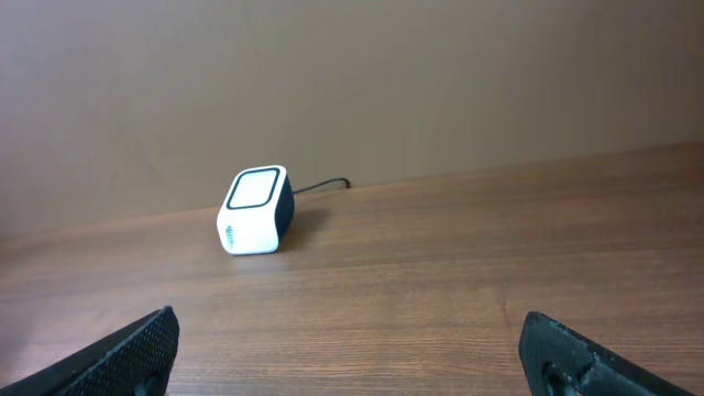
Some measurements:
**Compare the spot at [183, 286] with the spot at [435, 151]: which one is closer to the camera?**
spot at [183, 286]

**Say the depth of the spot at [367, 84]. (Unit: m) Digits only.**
0.56

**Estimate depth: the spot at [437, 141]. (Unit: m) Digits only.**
0.59

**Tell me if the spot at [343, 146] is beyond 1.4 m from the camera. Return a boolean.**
False

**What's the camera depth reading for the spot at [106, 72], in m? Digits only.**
0.60

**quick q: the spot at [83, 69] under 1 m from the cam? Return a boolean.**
True

